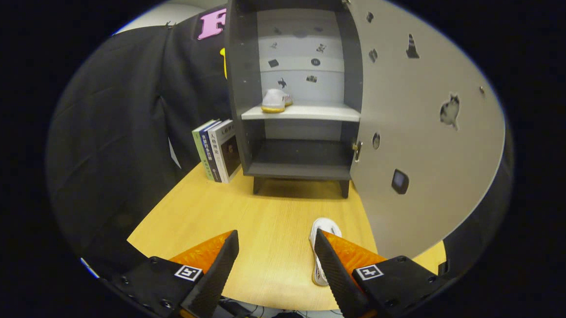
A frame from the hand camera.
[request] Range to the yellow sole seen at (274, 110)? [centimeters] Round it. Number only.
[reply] 40
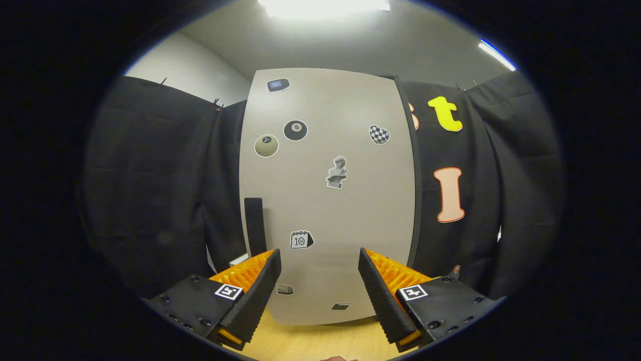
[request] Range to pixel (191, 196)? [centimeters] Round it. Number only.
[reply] 68
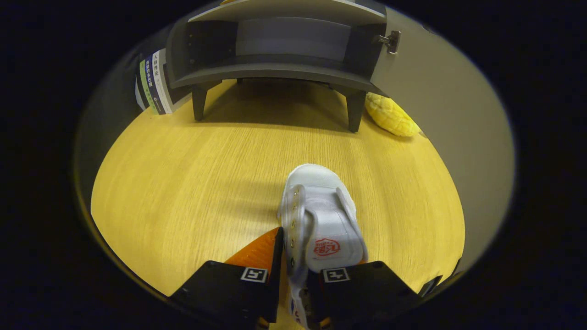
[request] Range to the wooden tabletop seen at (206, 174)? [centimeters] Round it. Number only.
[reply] 19
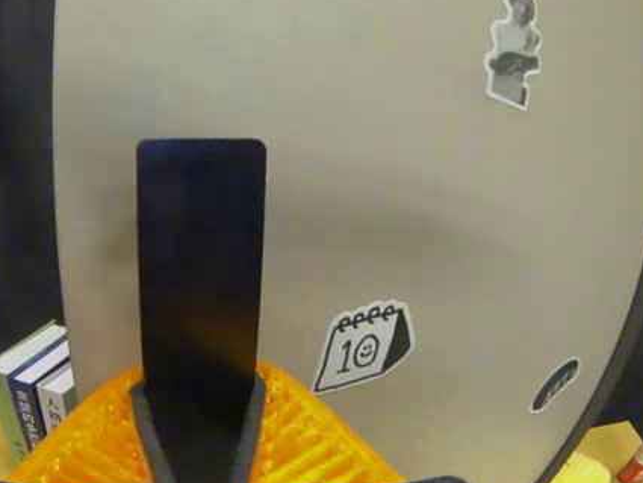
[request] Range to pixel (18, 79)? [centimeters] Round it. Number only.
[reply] 67
